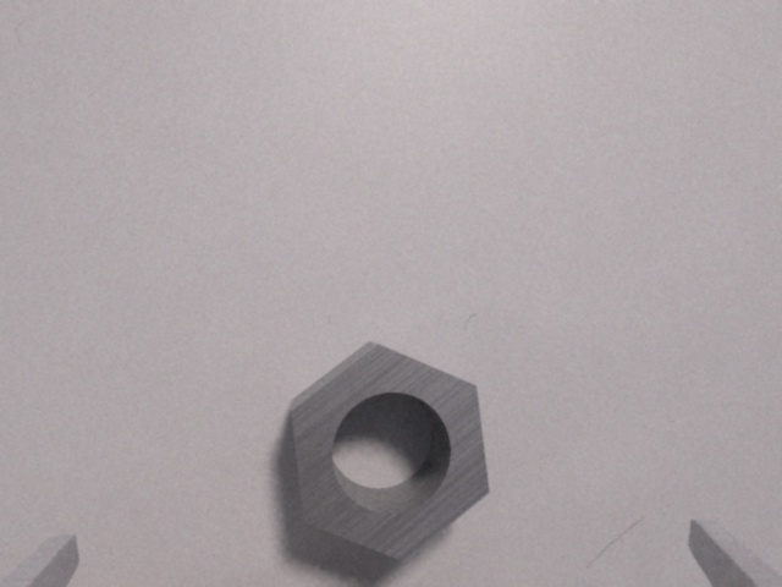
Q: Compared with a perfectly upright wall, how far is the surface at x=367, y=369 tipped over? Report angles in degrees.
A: 90
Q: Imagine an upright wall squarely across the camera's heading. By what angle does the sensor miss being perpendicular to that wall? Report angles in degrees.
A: 8
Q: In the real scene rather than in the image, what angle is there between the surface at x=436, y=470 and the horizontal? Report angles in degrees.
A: 90
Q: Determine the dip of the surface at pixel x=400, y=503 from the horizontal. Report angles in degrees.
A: 90
